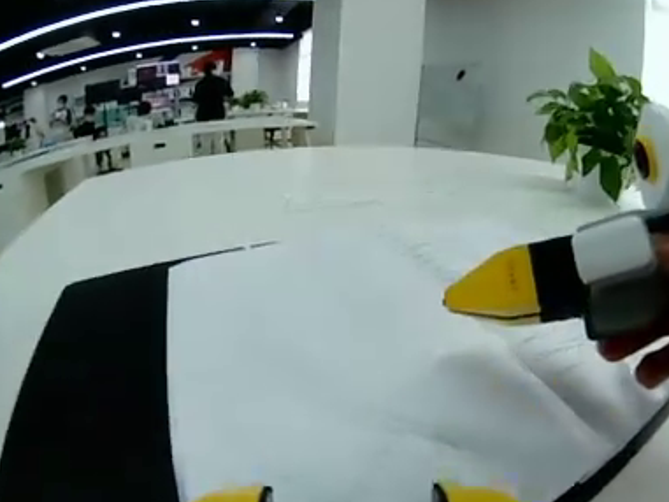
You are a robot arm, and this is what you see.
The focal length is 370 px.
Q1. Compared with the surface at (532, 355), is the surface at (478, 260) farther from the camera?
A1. Yes

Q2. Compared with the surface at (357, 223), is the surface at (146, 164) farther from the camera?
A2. Yes

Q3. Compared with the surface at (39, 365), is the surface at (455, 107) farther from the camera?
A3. Yes

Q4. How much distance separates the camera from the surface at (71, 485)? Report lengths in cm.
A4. In camera coordinates, the surface at (71, 485) has a depth of 11.0 centimeters.

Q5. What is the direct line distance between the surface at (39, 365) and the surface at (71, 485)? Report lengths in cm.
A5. The direct distance between the surface at (39, 365) and the surface at (71, 485) works out to 11.1 centimeters.

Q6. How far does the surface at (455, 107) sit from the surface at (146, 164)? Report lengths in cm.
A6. distance from the surface at (146, 164) to the surface at (455, 107) is roughly 268.9 centimeters

